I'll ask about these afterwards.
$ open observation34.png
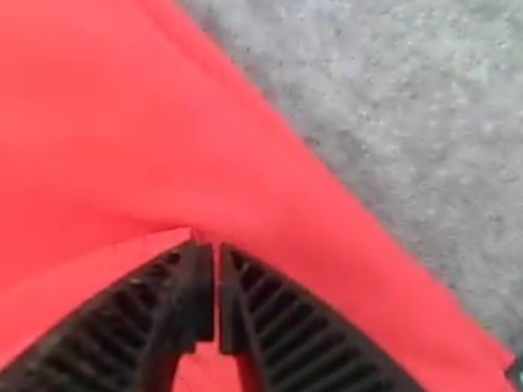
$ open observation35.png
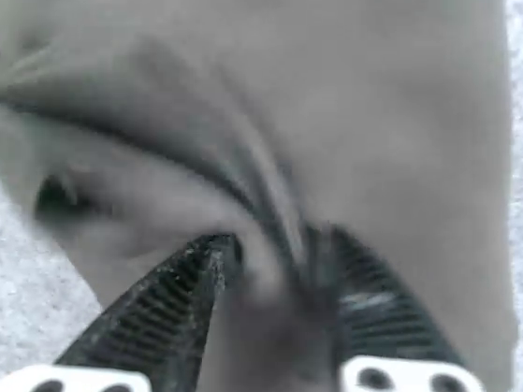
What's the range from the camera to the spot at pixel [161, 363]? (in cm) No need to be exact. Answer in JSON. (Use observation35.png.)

{"estimate_cm": 8}

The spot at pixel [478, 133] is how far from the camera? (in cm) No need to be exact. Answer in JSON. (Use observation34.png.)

{"estimate_cm": 17}

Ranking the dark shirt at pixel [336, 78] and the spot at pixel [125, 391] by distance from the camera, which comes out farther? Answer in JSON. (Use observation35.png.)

{"estimate": "dark shirt at pixel [336, 78]"}

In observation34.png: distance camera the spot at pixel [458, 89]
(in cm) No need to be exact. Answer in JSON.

{"estimate_cm": 16}

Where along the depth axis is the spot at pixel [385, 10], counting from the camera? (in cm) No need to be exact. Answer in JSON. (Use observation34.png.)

{"estimate_cm": 16}

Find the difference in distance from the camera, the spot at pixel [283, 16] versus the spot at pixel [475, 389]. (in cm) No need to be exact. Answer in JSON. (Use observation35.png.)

{"estimate_cm": 4}

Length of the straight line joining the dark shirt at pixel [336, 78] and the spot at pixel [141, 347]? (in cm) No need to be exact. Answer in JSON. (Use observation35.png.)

{"estimate_cm": 8}

